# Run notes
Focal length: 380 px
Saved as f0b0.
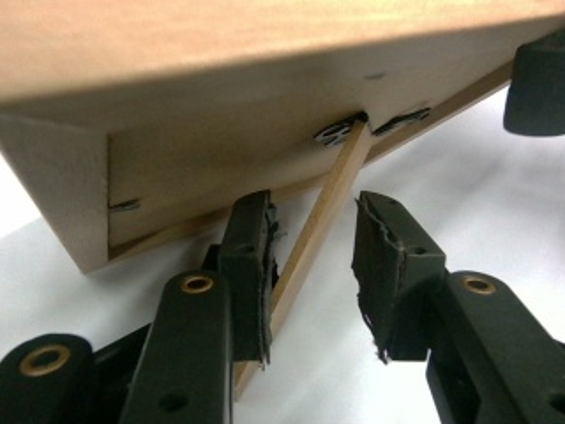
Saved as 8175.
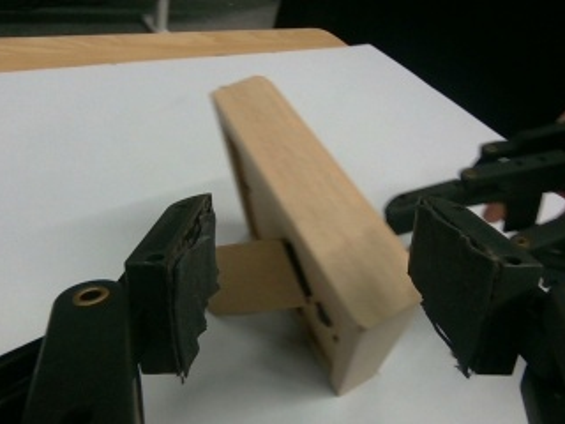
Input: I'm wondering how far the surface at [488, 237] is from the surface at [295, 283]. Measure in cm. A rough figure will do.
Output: About 11 centimetres, straight-line.
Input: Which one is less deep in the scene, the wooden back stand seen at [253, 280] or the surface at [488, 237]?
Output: It's the surface at [488, 237].
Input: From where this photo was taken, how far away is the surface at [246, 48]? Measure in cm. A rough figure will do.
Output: 50 centimetres.
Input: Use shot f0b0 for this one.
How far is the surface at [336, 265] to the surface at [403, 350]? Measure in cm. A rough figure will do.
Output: They're about 8 centimetres apart.
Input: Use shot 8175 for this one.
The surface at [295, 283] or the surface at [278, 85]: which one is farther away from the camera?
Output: Farther: the surface at [278, 85]
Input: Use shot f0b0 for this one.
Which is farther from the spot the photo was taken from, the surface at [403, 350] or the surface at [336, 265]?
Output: The farther one is the surface at [336, 265].
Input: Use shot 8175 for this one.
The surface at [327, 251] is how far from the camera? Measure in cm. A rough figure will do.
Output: I'd estimate 13 centimetres.
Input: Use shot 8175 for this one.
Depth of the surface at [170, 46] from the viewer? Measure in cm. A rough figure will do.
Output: Its depth is about 45 centimetres.
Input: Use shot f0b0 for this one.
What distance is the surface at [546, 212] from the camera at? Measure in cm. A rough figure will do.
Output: 21 centimetres or so.
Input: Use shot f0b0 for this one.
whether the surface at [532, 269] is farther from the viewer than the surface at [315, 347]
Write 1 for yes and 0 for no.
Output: 1
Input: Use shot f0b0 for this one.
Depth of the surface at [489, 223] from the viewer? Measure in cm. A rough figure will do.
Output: The surface at [489, 223] sits about 19 centimetres away.
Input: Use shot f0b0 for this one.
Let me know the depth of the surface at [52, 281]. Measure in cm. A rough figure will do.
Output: That's 13 centimetres.
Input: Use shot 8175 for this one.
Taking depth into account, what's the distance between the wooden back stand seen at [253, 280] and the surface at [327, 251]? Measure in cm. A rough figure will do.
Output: It comes to 7 centimetres.
